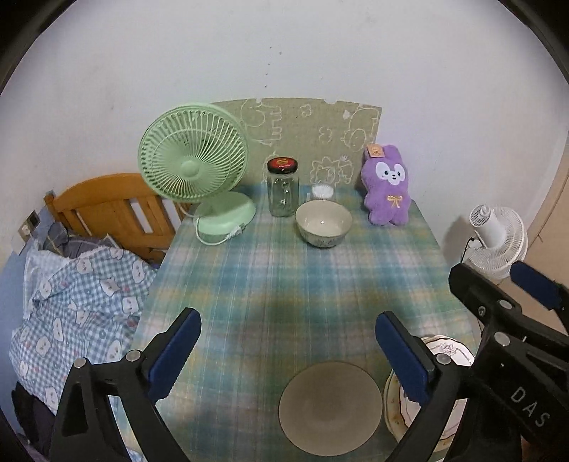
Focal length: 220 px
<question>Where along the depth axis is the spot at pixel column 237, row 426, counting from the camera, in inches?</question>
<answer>Its depth is about 9.5 in.</answer>
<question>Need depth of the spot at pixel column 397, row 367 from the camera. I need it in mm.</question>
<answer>Somewhere near 80 mm.</answer>
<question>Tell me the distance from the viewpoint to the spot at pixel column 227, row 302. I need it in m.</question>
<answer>0.393 m or so.</answer>
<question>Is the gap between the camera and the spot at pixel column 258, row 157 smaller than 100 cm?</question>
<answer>yes</answer>
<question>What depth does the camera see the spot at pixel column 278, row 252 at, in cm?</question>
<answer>Maybe 47.6 cm.</answer>
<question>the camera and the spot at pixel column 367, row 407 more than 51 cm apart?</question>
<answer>no</answer>
